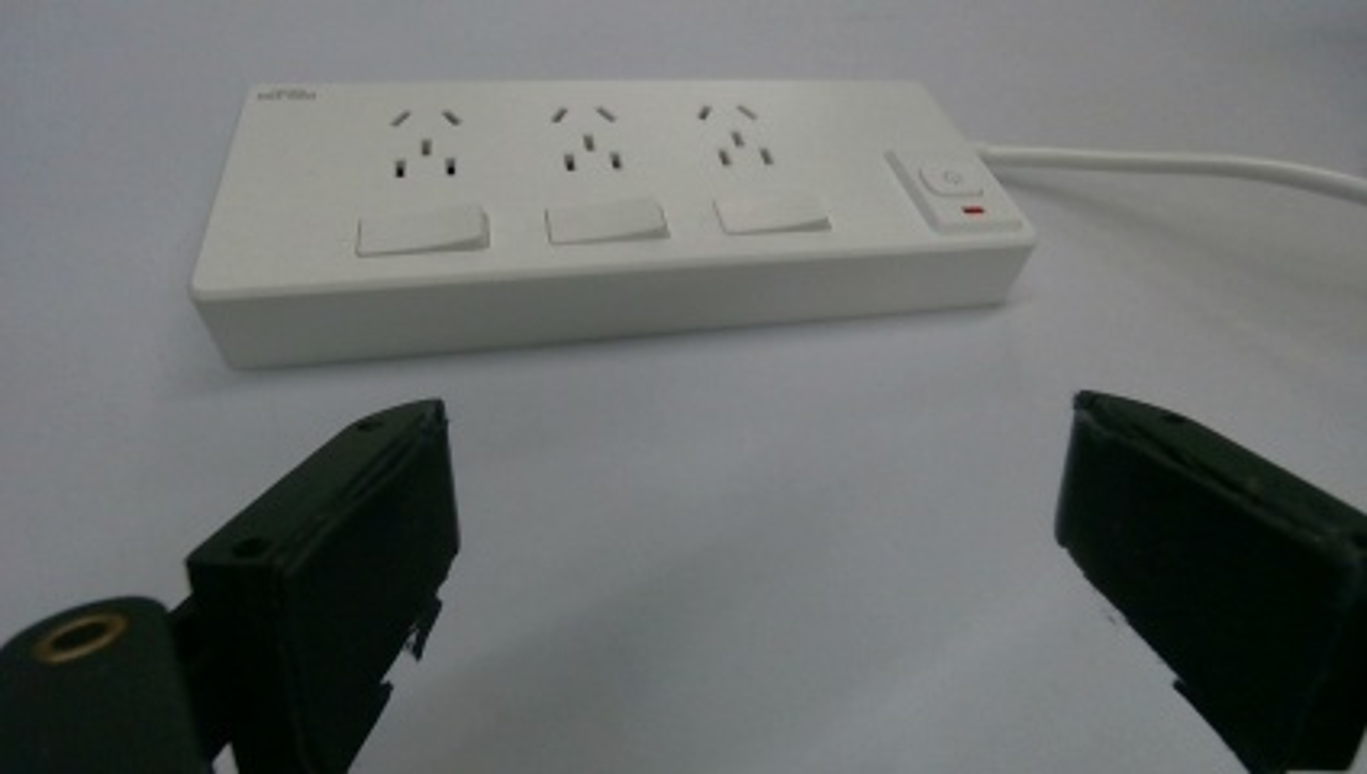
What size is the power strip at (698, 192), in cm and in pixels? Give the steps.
True span ≈ 20.8 cm
Edges: (206, 231), (984, 170)
Apparent span = sqrt((984 - 206)^2 + (231 - 170)^2) = 780 px
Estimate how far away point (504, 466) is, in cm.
15.6
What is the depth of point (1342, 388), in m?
0.203
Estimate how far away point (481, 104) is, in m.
0.201
